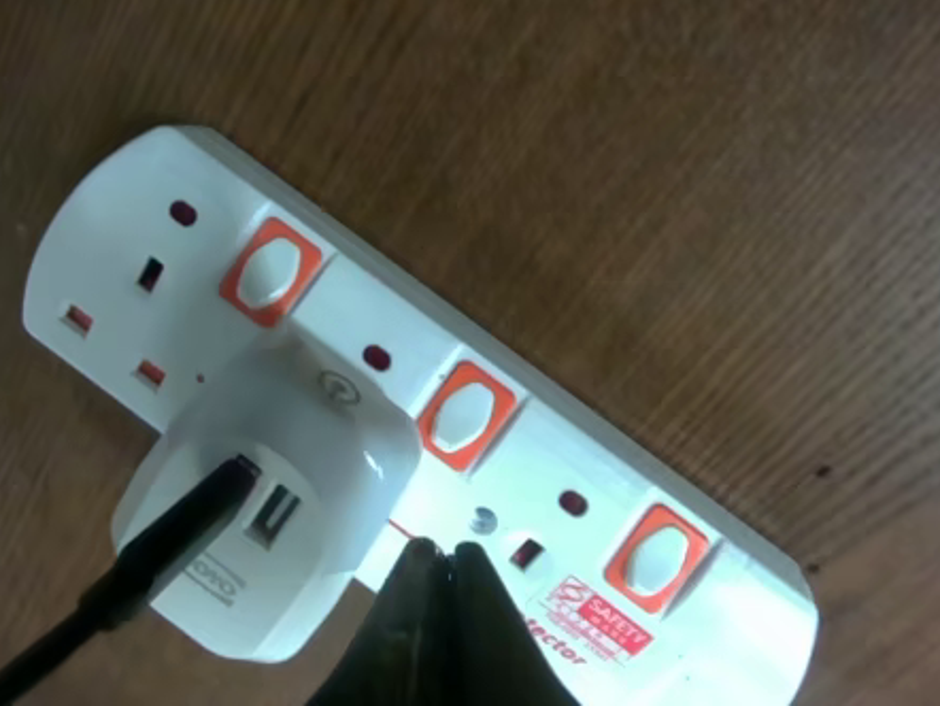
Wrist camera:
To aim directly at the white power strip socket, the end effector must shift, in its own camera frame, up.
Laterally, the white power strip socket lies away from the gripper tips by sixty millimetres left.
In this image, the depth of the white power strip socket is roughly one hundred fifty-eight millimetres.
